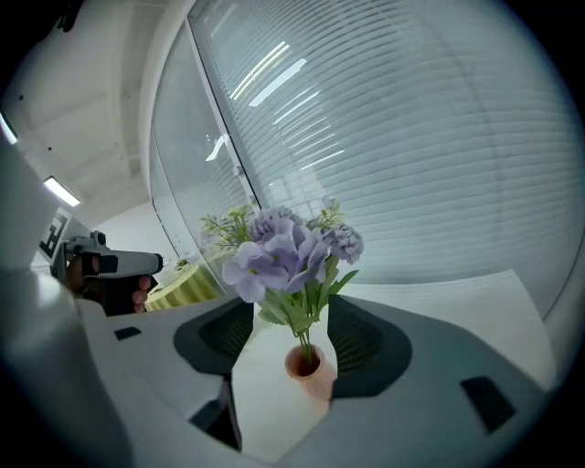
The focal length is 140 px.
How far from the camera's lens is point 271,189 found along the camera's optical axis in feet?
1.345

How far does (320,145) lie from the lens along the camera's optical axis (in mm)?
278

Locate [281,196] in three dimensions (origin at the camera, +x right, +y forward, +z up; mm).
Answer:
(-28, 404, 98)

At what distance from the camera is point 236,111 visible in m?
0.346

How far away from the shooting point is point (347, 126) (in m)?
0.229

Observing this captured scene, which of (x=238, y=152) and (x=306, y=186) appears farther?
(x=238, y=152)

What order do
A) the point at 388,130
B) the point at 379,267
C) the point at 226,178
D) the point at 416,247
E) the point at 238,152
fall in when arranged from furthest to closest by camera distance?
the point at 226,178, the point at 238,152, the point at 379,267, the point at 416,247, the point at 388,130

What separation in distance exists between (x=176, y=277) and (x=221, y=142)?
1.705 meters

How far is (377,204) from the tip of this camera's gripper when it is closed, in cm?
27.3

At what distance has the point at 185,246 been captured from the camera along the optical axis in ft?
5.130

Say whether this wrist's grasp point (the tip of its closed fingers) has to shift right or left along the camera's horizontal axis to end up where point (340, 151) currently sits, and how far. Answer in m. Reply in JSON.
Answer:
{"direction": "right", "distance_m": 0.113}

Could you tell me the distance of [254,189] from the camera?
44.6 centimetres

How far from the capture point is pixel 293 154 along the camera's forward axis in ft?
1.054

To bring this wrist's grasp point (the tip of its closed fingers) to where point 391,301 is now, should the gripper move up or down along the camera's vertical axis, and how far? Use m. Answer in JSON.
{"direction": "down", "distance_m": 0.110}

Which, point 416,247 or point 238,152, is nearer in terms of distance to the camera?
point 416,247

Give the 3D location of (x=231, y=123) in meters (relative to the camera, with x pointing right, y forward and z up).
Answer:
(-0.198, 0.377, 0.357)

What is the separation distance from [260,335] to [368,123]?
1.786 ft

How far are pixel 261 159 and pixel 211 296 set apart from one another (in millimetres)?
1620

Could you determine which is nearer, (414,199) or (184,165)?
(414,199)

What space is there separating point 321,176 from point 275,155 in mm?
143

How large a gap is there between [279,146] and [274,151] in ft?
0.065

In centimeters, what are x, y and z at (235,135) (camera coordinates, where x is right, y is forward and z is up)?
(-18.3, 39.0, 31.3)

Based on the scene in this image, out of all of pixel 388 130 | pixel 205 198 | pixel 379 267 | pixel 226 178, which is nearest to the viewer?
pixel 388 130

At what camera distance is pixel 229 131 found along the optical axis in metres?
0.391

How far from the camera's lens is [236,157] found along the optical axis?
416mm

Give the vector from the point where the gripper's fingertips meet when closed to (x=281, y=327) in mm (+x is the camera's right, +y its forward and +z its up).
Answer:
(-18, 210, -203)

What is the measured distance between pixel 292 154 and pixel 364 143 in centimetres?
17.3
